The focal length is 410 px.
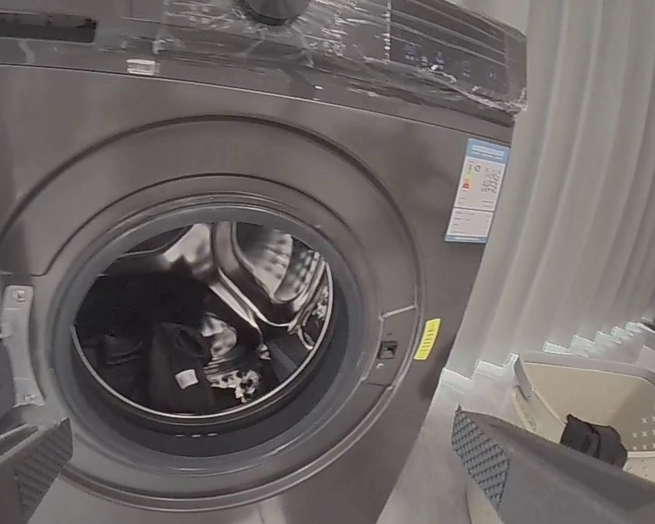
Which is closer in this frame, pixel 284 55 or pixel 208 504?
pixel 284 55

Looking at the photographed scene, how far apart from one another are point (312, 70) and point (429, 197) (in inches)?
6.84

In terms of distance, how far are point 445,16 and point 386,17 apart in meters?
0.069

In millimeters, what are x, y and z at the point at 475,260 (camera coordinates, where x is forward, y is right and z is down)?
(463, 169, 0)

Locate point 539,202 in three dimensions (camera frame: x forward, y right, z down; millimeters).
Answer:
(1193, 654, -168)

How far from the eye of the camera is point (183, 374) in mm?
505

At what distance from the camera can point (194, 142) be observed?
0.296 meters

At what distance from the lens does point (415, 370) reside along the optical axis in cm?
49.2

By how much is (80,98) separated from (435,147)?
31.5 centimetres

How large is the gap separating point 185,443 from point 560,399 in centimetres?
76.7

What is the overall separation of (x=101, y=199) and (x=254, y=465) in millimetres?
356

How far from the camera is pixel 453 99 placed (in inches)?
14.33

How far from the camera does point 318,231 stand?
0.369 meters

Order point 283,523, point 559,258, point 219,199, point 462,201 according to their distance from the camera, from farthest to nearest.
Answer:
point 559,258 → point 283,523 → point 462,201 → point 219,199

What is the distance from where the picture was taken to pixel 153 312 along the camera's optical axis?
646mm

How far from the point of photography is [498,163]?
0.425 meters

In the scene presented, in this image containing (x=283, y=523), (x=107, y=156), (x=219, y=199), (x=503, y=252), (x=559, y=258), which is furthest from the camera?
(x=559, y=258)

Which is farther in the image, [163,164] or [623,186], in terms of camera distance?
[623,186]

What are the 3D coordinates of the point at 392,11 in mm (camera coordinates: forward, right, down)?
(314, 63, -214)

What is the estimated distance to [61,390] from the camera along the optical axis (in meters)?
0.328

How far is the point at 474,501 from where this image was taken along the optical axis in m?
0.792

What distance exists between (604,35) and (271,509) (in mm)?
1506
